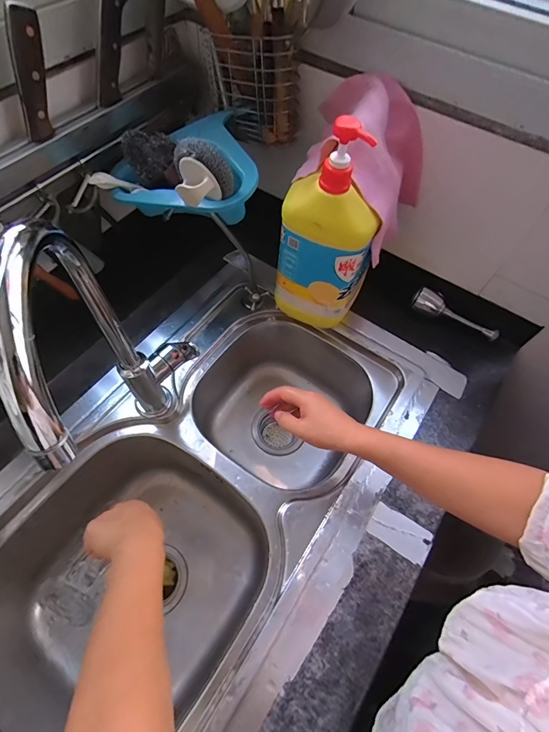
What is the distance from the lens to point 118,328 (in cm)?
41.6

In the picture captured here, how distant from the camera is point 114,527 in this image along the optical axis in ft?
1.332

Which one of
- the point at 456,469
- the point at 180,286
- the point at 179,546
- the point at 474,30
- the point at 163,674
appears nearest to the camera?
the point at 163,674

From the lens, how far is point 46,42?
0.486m

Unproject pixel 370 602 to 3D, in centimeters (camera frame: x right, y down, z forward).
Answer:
(12.0, 29.4, 46.2)

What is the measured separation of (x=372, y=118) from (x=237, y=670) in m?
0.677

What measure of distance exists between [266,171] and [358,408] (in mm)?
501

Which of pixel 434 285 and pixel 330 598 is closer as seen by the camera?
pixel 330 598

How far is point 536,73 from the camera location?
1.371ft

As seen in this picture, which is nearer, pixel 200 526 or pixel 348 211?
pixel 348 211

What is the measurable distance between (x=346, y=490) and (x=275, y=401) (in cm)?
16.5

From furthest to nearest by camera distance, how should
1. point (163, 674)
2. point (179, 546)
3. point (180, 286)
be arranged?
point (180, 286) > point (179, 546) > point (163, 674)

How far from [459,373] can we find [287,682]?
1.664ft

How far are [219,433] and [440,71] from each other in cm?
65.7

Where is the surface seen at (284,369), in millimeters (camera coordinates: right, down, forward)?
(21, 8, 788)

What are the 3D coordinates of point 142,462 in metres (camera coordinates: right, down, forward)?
(-0.238, 0.174, 0.670)

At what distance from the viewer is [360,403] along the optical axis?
0.757m

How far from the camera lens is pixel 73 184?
21.32 inches

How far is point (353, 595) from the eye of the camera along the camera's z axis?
1.523 feet

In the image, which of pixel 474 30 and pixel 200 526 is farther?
pixel 200 526

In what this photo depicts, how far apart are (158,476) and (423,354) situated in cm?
52.5

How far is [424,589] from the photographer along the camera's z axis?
0.844 metres

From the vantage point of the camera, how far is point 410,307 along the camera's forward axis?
2.238 feet
